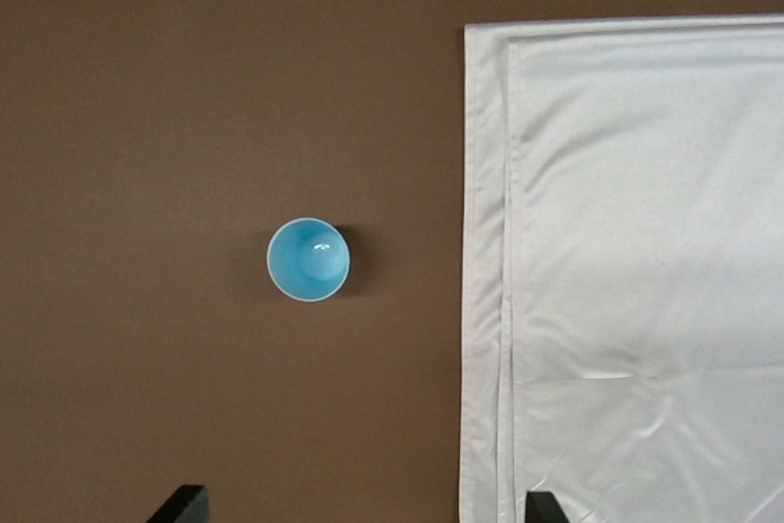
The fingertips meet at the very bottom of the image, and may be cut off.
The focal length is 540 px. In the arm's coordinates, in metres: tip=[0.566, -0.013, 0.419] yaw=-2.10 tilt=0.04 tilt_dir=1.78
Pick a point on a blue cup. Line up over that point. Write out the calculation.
Blue cup: pixel (309, 258)
Going straight down, the gripper lands at: (405, 324)
Error right in the picture ~ -0.101 m
Error up in the picture ~ 0.072 m
Picture right, in the arm's axes = (cos(yaw), sin(yaw)) = (cos(-2.10), sin(-2.10)) = (-0.505, -0.863)
Picture up, in the arm's axes = (-sin(yaw), cos(yaw)) = (0.863, -0.505)
Move = error right * picture right + error up * picture up = -0.101 * (-0.505, -0.863) + 0.072 * (0.863, -0.505) = (0.113, 0.051) m
Goal = tip + move = (0.566, -0.013) + (0.113, 0.051) = (0.679, 0.038) m
Length of the move = sqrt(0.113**2 + 0.051**2) = 0.124 m
Lined up before moving (within 0.02 m)? 0.124 >= 0.02, so no
